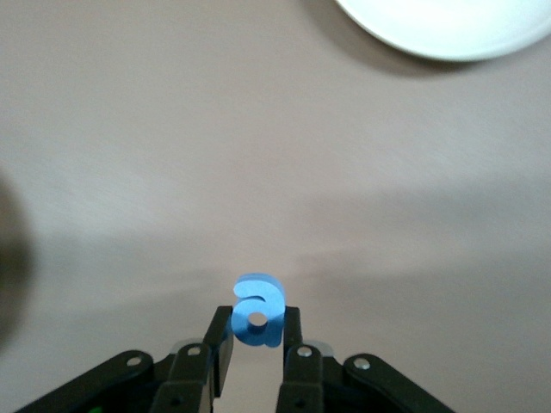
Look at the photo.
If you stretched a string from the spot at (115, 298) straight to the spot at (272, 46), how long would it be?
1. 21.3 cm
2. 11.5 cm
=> 1
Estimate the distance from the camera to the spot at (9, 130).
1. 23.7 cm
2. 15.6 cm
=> 1
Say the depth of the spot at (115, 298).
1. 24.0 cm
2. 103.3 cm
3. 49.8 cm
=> 1
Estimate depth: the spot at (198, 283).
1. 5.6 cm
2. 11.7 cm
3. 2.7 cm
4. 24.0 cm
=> 4
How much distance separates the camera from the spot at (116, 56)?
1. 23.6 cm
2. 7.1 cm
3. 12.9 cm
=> 1
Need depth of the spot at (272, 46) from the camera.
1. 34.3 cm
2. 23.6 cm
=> 2
